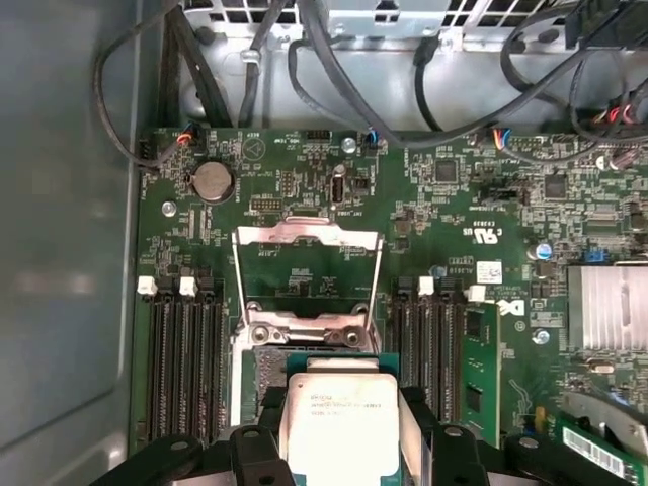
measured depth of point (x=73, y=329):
163 mm
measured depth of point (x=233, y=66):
234 mm
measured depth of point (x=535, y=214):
210 mm
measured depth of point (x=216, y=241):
210 mm
